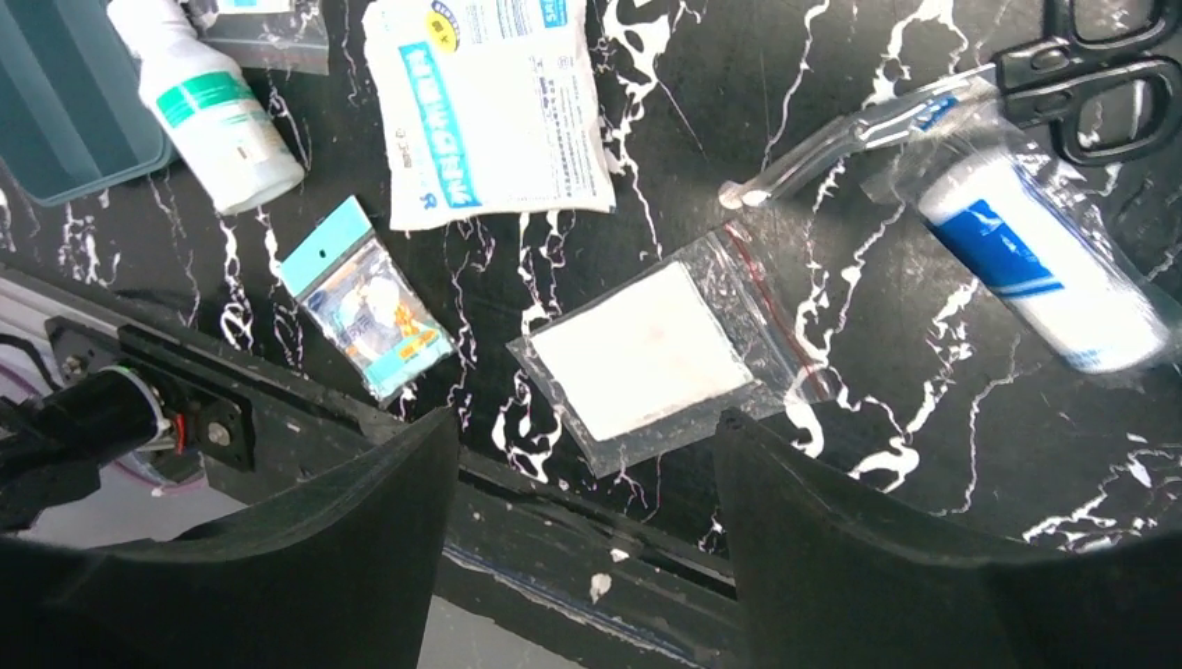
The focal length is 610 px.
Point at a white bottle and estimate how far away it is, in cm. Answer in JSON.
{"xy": [194, 91], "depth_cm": 27.4}
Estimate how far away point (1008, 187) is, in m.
0.187
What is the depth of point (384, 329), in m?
0.330
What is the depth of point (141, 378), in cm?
44.3
